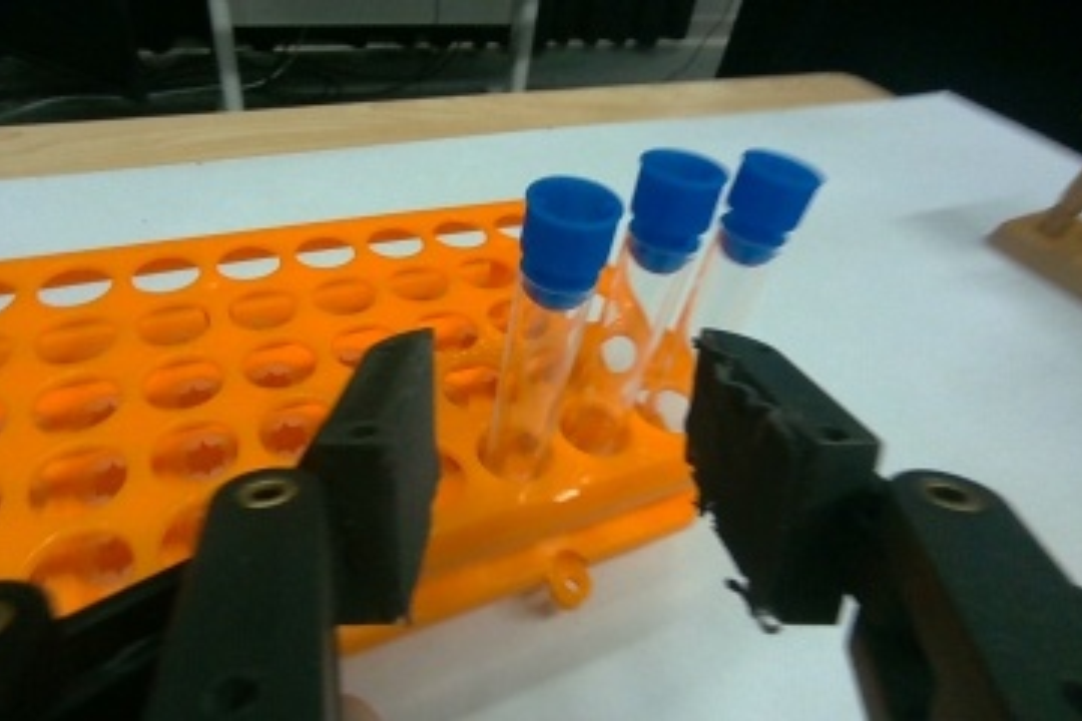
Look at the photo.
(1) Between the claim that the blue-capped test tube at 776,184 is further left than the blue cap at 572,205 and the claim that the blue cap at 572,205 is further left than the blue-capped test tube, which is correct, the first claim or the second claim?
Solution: the second claim
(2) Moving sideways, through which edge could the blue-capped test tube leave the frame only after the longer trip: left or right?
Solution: left
